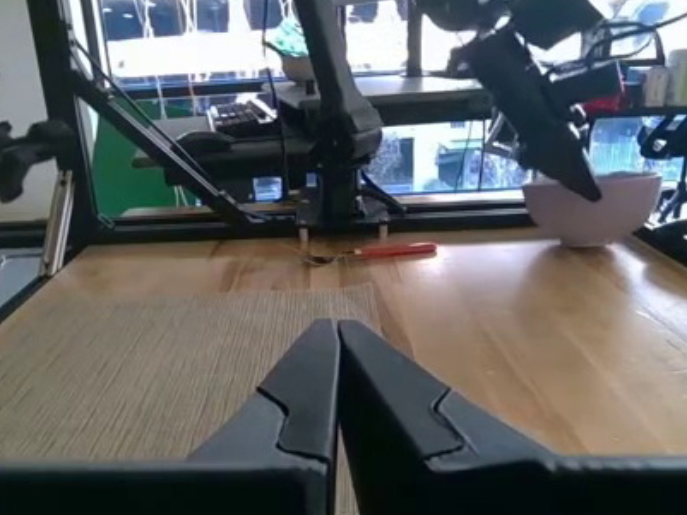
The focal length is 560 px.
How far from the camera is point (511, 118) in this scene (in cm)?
59.5

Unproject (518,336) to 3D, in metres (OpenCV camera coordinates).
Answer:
(0.155, 0.070, 0.516)

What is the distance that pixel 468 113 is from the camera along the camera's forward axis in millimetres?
1369

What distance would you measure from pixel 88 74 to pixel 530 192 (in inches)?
23.11

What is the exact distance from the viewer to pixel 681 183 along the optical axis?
131.15 inches

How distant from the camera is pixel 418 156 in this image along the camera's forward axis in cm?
334.3

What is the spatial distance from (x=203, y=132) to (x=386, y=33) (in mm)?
1199

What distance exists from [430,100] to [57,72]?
35.96 inches

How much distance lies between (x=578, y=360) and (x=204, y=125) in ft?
3.233

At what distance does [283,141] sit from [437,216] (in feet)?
1.404

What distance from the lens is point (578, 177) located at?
602 millimetres

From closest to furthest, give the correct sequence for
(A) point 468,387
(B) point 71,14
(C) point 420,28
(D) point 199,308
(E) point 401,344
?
(A) point 468,387 < (E) point 401,344 < (D) point 199,308 < (B) point 71,14 < (C) point 420,28

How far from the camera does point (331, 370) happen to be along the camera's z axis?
0.080m

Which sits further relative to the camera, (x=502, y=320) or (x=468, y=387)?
(x=502, y=320)

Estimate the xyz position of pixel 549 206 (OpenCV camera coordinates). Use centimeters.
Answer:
(24.7, -6.3, 69.7)

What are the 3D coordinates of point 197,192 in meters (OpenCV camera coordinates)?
(-0.209, -0.093, 0.770)

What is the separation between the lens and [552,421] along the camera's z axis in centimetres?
40.0

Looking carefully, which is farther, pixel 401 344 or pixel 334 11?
pixel 334 11

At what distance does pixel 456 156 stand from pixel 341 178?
269.9 centimetres

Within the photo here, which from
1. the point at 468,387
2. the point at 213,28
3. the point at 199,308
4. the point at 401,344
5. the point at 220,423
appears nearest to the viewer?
the point at 220,423

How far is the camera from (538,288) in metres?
0.612

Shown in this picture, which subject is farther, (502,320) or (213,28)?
(213,28)

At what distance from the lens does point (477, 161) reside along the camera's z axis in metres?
3.320
